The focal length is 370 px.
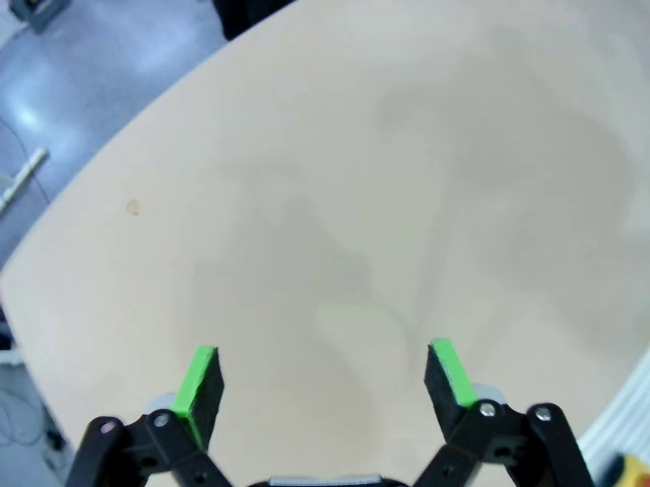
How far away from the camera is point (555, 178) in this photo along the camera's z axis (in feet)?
1.09

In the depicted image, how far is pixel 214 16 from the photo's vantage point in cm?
148.5

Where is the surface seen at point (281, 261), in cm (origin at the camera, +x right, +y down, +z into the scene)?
(-3.9, 1.0, 33.9)

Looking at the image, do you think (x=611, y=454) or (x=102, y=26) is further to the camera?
(x=102, y=26)

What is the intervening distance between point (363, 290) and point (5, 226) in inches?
79.93

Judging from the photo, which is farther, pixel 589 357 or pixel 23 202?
pixel 23 202

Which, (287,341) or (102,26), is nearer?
(287,341)

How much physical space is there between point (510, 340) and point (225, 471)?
0.996 feet

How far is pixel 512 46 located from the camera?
36.2cm

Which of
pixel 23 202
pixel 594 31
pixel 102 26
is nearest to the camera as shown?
pixel 594 31

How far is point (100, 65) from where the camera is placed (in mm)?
1520

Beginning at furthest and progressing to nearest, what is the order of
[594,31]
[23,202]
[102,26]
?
[102,26]
[23,202]
[594,31]

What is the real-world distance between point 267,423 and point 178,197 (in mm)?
242

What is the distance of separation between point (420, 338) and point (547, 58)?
37.6cm

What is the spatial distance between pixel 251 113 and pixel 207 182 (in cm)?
8.7

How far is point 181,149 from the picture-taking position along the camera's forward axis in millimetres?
369

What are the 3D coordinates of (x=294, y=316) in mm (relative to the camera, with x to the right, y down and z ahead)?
(-27, 60, 330)

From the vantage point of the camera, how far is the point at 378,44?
1.223ft

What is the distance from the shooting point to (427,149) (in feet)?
1.14

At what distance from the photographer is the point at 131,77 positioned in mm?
1471

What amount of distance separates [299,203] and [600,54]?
47.0 cm

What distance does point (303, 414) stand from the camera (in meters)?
0.32

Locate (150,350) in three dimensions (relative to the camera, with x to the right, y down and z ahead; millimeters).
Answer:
(-175, 102, 335)
